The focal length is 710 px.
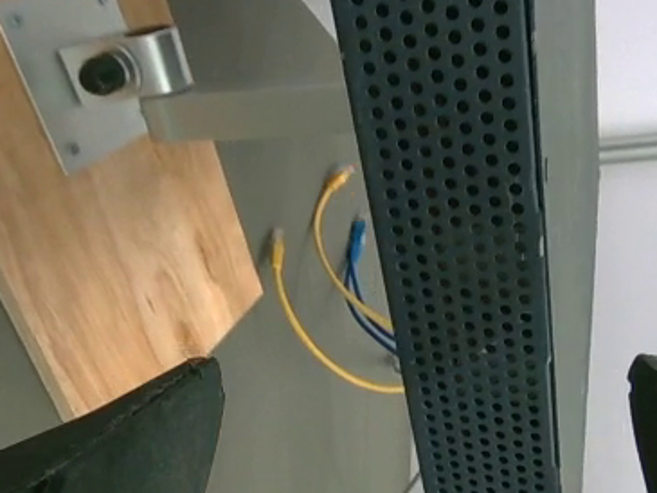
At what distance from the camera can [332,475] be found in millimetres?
747

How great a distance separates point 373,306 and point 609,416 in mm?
358

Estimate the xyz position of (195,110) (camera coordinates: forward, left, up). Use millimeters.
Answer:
(431, 77, 80)

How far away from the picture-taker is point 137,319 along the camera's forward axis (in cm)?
48.8

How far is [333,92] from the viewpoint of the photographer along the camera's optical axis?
39.7 cm

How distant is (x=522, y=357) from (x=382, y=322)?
681 millimetres

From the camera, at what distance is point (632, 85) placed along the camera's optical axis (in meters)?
0.942

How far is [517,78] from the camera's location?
14.8 centimetres

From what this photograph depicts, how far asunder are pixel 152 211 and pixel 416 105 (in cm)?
37.5

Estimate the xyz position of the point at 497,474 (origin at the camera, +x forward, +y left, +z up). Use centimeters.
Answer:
(20.2, -5.0, -6.8)

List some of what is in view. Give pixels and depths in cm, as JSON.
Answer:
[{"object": "perforated side wall", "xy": [463, 295], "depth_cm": 17.8}]

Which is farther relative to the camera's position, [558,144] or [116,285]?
[116,285]

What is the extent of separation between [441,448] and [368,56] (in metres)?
0.115

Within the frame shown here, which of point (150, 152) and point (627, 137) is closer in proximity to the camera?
point (150, 152)

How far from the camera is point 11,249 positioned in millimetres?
408

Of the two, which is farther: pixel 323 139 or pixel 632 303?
pixel 632 303

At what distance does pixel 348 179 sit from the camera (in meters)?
0.823

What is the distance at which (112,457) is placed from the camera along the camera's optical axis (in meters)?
0.103
